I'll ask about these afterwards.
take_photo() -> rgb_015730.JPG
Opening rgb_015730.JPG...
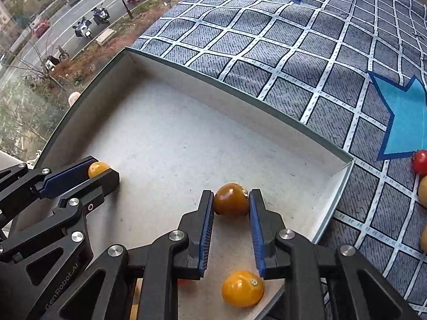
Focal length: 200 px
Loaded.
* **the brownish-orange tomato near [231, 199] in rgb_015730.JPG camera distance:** 11 cm
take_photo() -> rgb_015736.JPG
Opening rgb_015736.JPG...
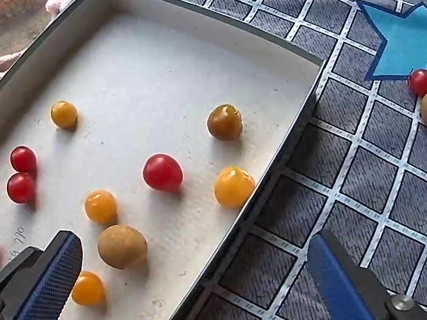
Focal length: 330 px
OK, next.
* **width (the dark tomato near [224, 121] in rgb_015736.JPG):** 2 cm
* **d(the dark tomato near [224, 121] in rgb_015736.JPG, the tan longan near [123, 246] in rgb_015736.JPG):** 10 cm
